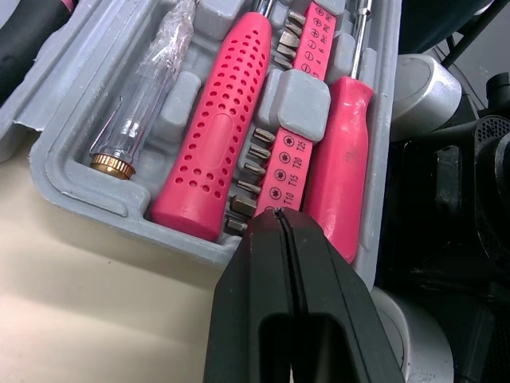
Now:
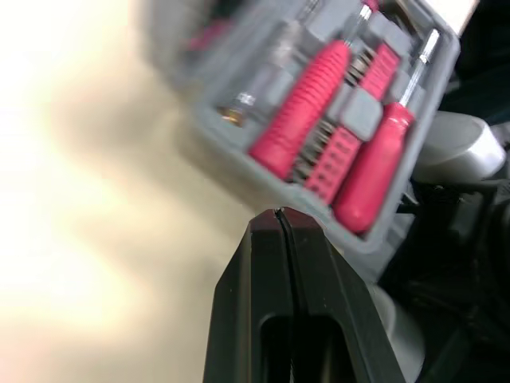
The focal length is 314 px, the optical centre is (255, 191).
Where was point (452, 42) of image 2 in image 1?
out of view
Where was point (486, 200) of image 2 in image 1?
[464, 152]
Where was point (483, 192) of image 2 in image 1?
[458, 143]
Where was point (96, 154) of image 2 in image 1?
out of view
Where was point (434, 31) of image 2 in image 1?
out of view
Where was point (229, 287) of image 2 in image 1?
on the gripper
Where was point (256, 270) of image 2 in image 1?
on the gripper
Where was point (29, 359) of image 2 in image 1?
out of view
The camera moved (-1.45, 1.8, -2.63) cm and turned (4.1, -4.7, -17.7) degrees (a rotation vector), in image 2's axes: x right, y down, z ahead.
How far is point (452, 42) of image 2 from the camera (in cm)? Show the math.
Same point in image 1: out of view, so can't triangulate
Depth by eye ≈ 19.6 cm
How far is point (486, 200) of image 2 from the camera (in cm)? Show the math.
Same point in image 1: (464, 152)
Lens distortion: too large to triangulate
Depth by eye ≈ 15.5 cm
